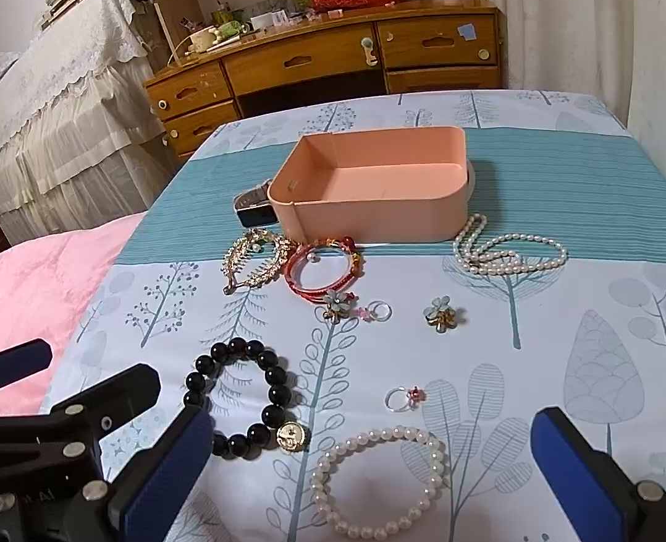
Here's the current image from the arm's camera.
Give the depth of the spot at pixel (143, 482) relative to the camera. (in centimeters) 6.8
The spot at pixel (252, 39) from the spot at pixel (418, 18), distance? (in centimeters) 51.0
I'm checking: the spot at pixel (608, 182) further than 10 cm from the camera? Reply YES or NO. YES
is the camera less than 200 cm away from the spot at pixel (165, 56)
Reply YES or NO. YES
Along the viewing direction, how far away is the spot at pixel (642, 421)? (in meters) 0.158
